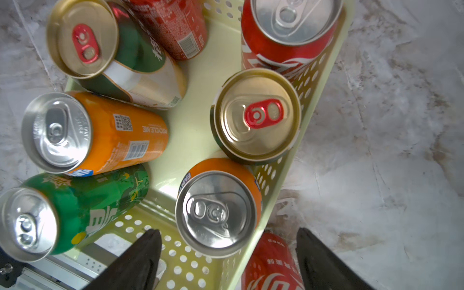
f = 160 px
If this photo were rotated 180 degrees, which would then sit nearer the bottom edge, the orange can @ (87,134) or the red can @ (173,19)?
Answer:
The red can
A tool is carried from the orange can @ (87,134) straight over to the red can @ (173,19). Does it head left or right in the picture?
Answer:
Right
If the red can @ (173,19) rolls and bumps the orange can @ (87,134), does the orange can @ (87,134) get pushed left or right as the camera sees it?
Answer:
Left
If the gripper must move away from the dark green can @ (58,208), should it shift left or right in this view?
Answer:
Right
